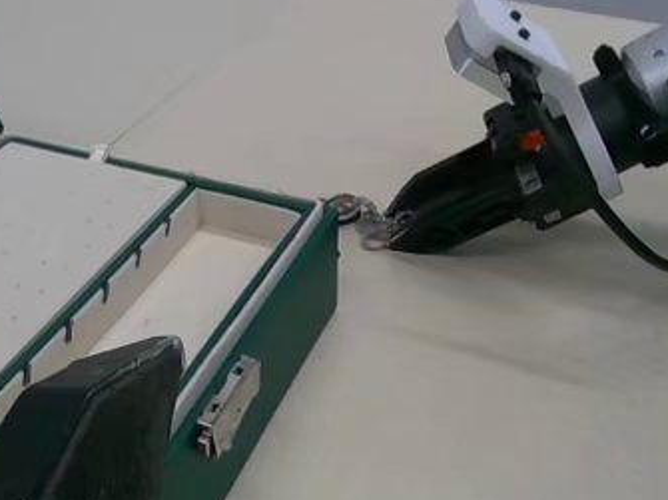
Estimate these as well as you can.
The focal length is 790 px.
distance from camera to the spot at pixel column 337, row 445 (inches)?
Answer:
12.1 in.
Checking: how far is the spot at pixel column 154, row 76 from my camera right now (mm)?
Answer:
559 mm.
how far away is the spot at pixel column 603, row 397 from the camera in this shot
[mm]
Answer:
322 mm.
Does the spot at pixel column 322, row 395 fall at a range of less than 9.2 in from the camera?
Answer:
Nope.
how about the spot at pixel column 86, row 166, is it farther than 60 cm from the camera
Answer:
Nope.
